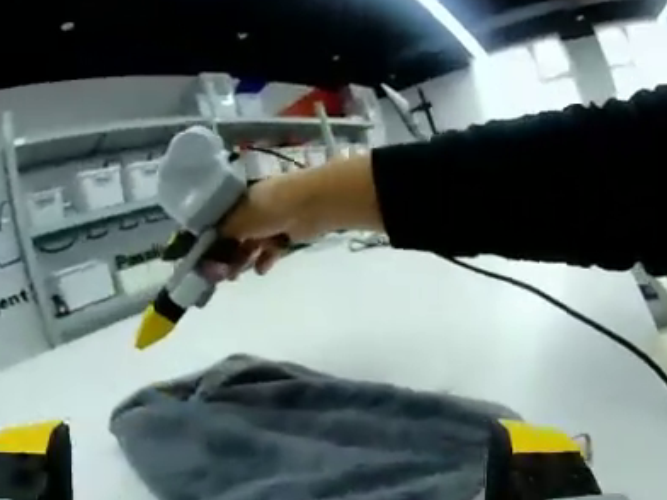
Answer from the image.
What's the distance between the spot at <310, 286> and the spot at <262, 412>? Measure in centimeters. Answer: ~41.5 centimeters
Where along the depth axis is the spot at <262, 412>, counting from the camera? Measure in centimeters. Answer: ~23.0 centimeters
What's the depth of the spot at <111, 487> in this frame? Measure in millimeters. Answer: ~176 millimeters
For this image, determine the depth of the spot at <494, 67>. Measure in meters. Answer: ~4.279 meters
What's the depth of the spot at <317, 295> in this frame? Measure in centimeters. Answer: ~59.0 centimeters
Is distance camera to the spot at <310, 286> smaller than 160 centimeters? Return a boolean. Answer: true
